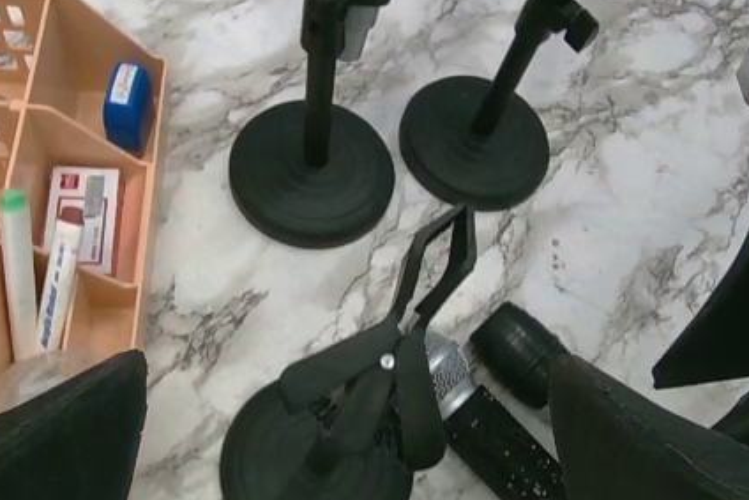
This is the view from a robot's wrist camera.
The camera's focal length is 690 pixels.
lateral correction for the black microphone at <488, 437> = right
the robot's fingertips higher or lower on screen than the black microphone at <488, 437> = higher
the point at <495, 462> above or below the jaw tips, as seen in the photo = below
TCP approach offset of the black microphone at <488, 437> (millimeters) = 100
